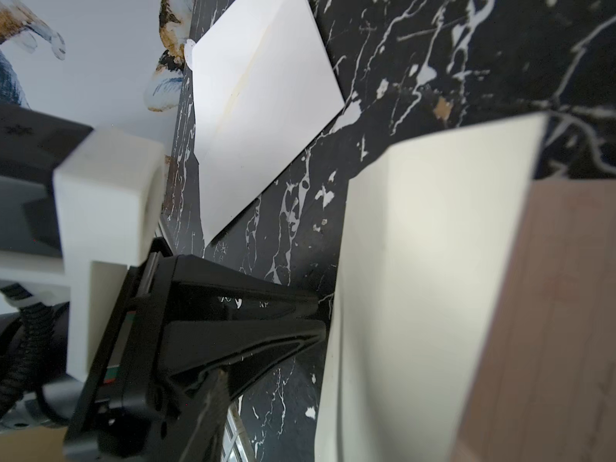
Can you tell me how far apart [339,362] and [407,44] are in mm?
148

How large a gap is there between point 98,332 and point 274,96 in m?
0.18

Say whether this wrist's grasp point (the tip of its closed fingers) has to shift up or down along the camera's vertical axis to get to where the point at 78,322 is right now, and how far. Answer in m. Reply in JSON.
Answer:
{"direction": "up", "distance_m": 0.023}

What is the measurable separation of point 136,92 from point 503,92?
1.809ft

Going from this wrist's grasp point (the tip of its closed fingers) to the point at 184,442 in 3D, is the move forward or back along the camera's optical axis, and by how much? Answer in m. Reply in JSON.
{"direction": "back", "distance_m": 0.035}

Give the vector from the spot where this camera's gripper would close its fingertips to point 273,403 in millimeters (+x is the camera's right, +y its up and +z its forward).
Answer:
(-18, -66, 93)

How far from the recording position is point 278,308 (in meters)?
0.14

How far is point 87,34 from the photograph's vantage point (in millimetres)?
380

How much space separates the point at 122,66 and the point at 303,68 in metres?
0.43

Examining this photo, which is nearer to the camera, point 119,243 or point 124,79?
point 119,243

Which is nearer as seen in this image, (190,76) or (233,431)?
(233,431)

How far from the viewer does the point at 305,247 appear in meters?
0.17

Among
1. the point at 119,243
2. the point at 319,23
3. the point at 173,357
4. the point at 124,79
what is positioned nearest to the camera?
the point at 119,243

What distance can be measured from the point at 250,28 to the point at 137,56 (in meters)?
0.35

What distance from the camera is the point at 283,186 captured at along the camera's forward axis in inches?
7.50

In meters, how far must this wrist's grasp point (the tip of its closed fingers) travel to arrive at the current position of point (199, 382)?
0.04

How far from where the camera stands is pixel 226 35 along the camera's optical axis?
0.22 m

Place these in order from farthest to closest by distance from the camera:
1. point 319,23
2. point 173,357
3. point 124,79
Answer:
point 124,79 > point 319,23 > point 173,357

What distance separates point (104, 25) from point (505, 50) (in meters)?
0.55

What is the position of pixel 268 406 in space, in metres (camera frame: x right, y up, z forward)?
(-0.031, -0.124, 0.192)

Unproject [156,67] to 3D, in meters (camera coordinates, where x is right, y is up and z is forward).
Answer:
(-0.277, 0.277, 0.448)

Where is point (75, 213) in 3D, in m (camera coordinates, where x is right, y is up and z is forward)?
(-0.060, 0.004, 0.062)

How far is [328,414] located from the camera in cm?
14.5

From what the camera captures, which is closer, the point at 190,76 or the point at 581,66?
the point at 581,66

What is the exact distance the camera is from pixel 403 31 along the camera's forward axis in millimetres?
125

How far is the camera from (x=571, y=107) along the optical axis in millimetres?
84

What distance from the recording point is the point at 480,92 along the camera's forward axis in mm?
102
